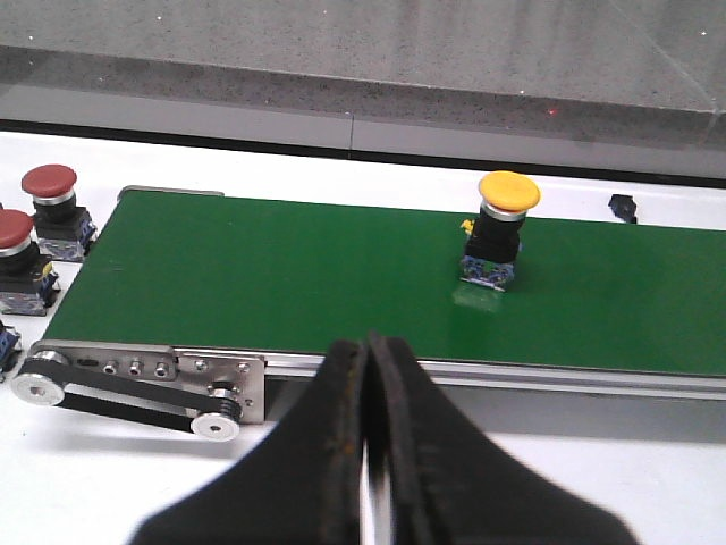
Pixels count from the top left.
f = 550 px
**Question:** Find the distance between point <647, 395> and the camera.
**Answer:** 351 mm

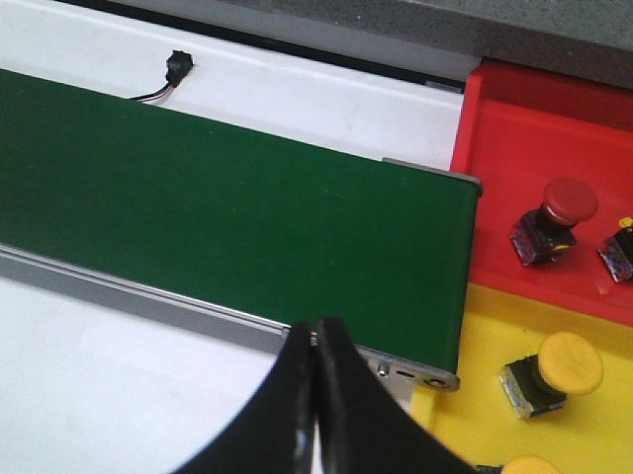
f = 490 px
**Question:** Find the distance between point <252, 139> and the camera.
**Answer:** 382 mm

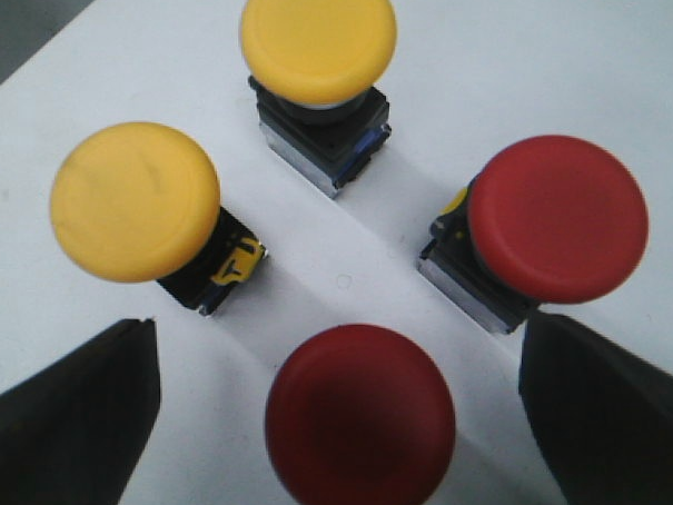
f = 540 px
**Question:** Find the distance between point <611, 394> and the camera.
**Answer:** 81 mm

